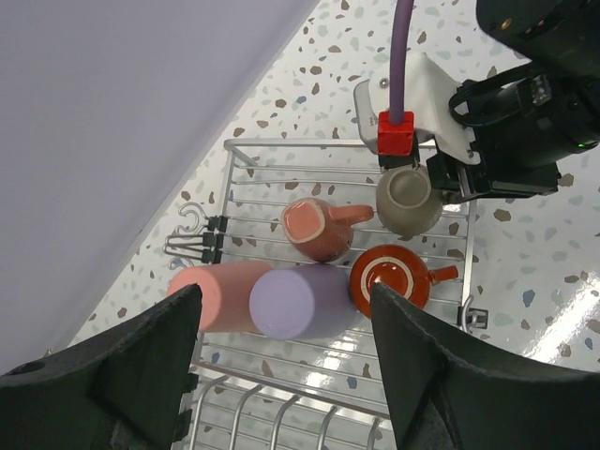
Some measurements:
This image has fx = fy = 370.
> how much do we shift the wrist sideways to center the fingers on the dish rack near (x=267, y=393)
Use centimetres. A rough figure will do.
2 cm left
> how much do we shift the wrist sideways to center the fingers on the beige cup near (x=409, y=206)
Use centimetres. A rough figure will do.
10 cm right
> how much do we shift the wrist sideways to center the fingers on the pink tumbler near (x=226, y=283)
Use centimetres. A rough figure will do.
7 cm left
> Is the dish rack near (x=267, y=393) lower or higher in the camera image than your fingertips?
Lower
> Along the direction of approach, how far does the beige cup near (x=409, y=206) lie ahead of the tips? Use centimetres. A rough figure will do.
Approximately 16 cm
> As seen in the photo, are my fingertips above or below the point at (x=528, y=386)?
Above
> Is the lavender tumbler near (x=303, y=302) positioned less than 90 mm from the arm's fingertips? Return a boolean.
False
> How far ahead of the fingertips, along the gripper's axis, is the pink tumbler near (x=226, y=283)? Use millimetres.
Approximately 108 mm
